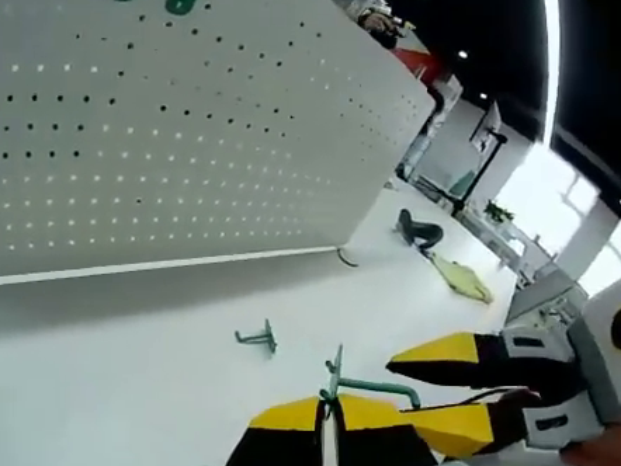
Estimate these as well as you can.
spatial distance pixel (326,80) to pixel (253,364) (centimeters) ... 34.6
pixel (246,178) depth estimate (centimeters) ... 36.5
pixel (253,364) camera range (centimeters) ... 30.7
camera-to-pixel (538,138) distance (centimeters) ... 416.2
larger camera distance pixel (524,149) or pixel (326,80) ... pixel (524,149)
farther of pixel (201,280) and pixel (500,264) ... pixel (500,264)
